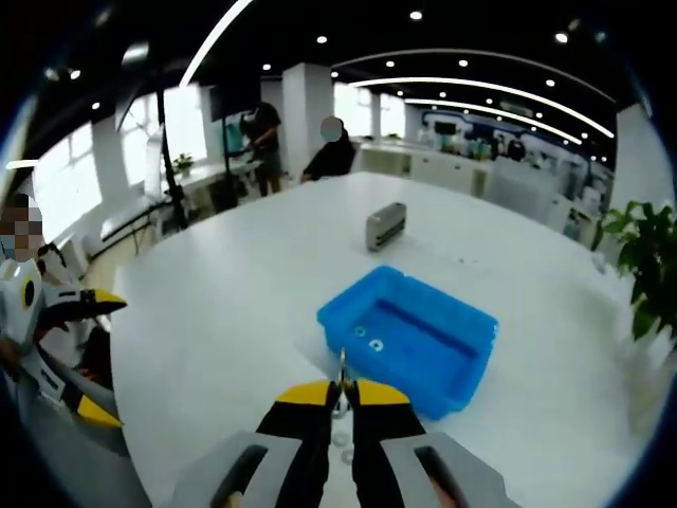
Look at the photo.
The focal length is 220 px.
Along the viewing direction, how far away is pixel (423, 357) (mm)? Leave out the unit.
Answer:
231
Find the distance between pixel (197, 165) and the camera. Measure in mm. Leave out the unit.
Answer:
3191
Tell which is farther away: pixel (453, 111) or pixel (460, 285).
Answer:
pixel (453, 111)
Please tell me the depth of pixel (418, 183) as seen from the camera. Measure in mm. Leave out the unit.
Answer:
913
